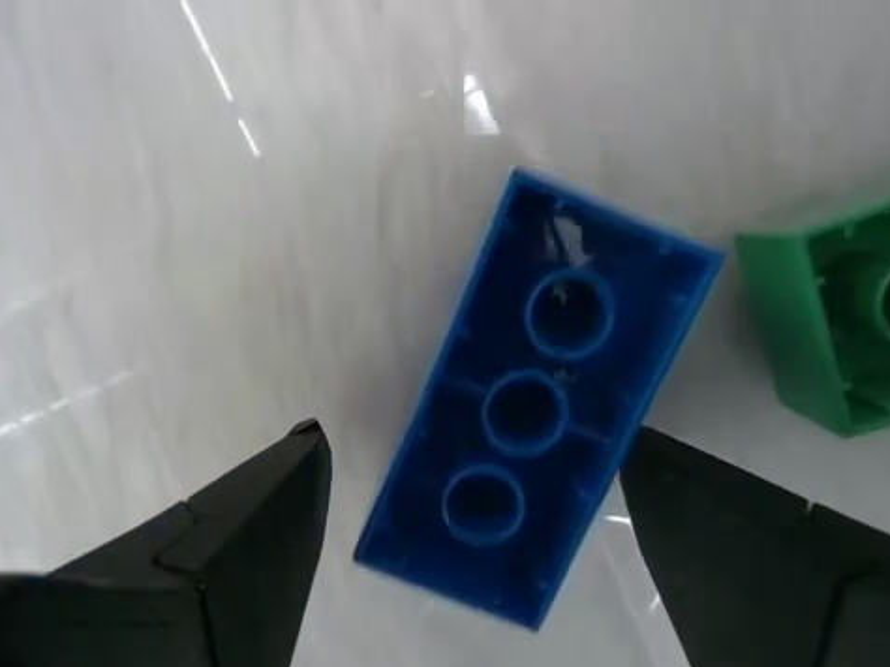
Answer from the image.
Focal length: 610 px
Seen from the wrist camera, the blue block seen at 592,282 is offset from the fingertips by 0.5 in right.
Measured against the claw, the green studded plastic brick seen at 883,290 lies right.
